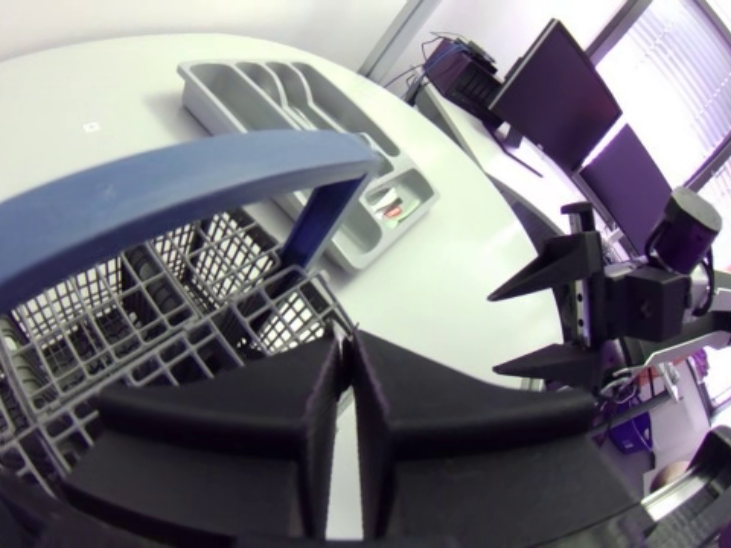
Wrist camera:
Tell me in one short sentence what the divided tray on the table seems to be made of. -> It seems to be made of light grey plastic.
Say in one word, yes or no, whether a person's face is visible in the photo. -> No
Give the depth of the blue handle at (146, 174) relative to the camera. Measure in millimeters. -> 53 mm
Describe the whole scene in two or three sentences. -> A dark gripper points over a white table holding a grey basket with a grid of openings, a blue handle and a light grey divided tray. Another dark two-fingered gripper reaches in from the right. Behind it are computer monitors on a desk near a bright window with blinds.
